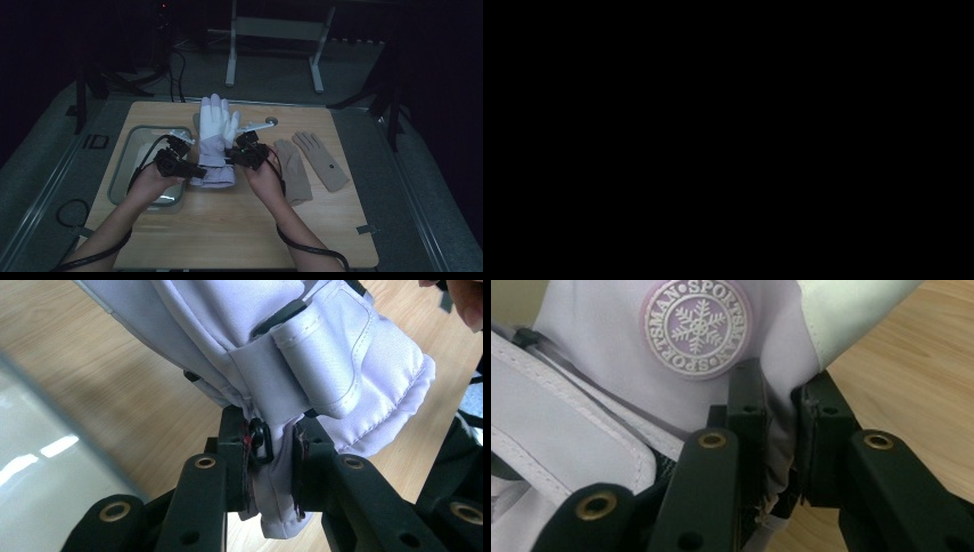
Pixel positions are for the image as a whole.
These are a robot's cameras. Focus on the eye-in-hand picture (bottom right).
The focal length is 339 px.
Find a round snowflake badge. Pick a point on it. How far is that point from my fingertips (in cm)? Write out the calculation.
Where the fingertips would meet: at (768, 392), depth: about 11.2 cm
Round snowflake badge: at (696, 326), depth: about 8.8 cm
Ahead = object depth - fingertip depth = 8.8 - 11.2 = -2.4 cm
Right of the fingertips: about -2.1 cm
Down from the fingertips: about -1.9 cm
Distance = sqrt(ahead^2 + right^2 + down^2) = sqrt((-2.4)^2 + (-2.1)^2 + (-1.9)^2) = 3.7 cm
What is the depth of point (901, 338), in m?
0.282
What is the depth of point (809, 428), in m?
0.080
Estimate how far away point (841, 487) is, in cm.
7.8
